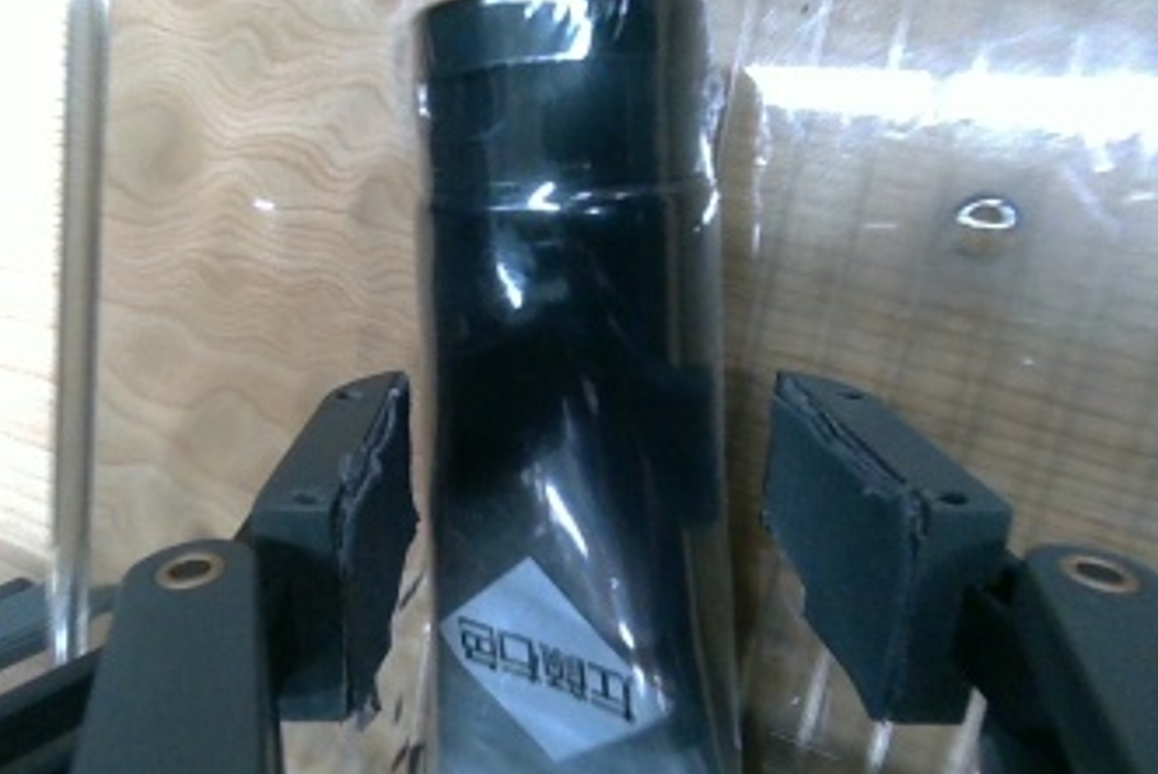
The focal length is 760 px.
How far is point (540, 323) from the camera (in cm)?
7.7
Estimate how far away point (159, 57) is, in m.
0.159
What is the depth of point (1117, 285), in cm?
9.5
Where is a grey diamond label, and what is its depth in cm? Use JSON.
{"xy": [526, 646], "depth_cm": 8.7}
